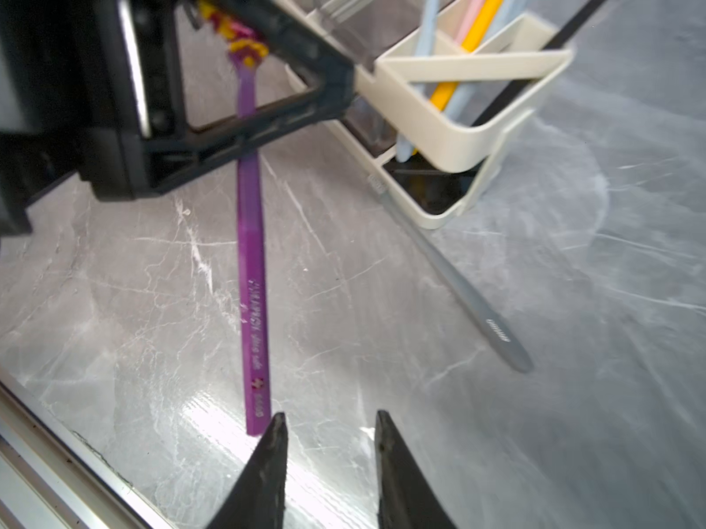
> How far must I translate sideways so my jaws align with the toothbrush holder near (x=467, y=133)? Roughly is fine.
It's 3 inches right.
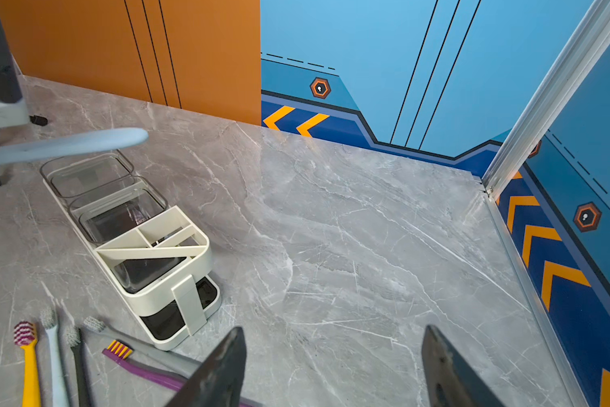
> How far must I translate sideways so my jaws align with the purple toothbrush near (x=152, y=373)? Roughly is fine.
It's 7 inches left.
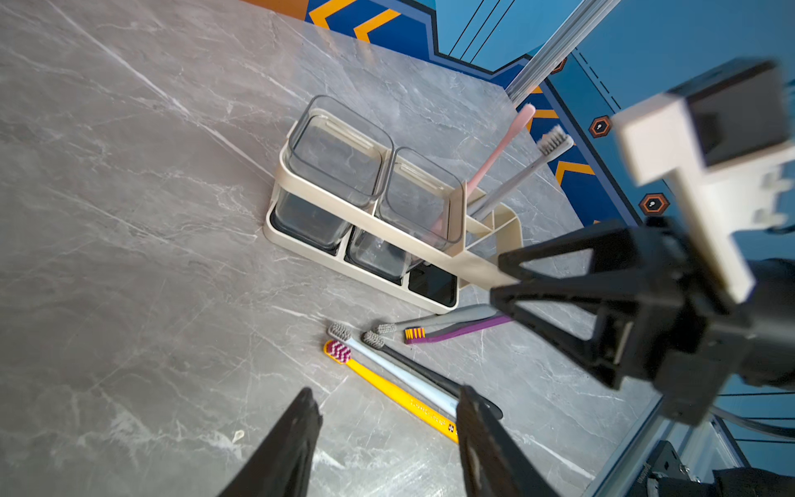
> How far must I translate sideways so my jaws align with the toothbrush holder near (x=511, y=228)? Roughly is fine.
It's 5 inches right.
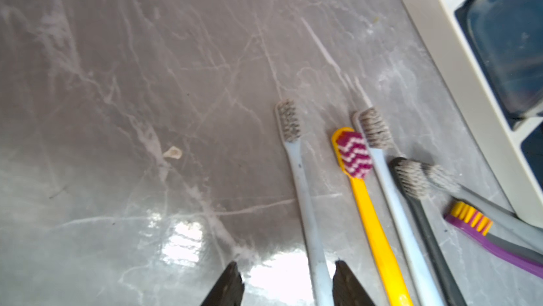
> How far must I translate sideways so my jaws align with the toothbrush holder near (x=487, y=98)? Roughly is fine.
It's 4 inches right.
